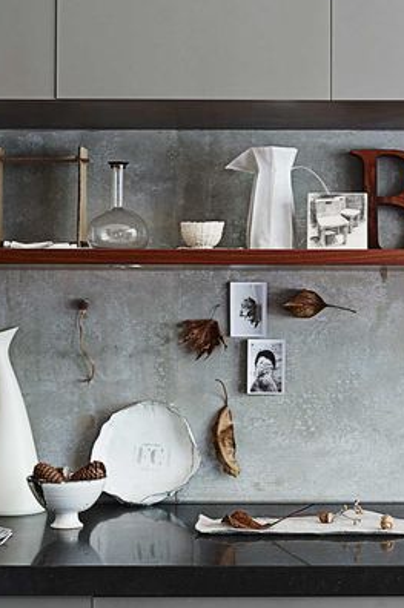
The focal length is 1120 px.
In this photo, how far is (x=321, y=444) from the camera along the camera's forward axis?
2376 millimetres

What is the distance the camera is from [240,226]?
2.39m

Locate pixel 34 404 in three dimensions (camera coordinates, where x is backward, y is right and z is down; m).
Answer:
(-2.42, -0.35, 0.21)

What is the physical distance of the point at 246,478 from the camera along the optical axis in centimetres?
239

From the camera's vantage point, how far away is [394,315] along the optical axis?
2368mm

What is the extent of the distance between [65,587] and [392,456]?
84cm

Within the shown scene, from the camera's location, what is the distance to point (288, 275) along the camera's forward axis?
2.39 meters

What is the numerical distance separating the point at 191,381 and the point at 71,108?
0.64 meters

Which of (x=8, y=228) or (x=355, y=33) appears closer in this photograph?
(x=355, y=33)

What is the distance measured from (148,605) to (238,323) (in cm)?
74

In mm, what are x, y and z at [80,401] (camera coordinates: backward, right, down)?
(-2416, -257, 207)

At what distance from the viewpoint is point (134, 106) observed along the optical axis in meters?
2.12

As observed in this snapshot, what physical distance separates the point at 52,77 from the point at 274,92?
40 cm

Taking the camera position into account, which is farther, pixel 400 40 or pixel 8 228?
pixel 8 228

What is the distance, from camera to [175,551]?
193cm

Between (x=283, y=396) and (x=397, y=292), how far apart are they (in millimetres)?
330

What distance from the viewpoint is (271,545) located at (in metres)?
1.97

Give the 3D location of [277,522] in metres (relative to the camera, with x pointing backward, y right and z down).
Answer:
(-2.12, 0.14, 0.41)

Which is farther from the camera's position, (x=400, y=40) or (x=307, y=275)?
(x=307, y=275)

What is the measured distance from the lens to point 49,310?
7.96 ft

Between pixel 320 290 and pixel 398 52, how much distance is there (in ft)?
1.91
